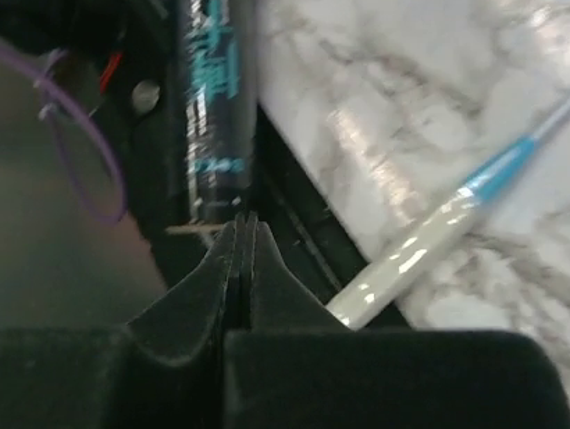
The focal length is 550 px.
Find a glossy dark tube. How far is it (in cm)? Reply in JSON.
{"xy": [213, 95], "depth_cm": 37.3}
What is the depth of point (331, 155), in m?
0.386
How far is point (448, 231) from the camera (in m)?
0.328
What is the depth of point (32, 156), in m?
0.565
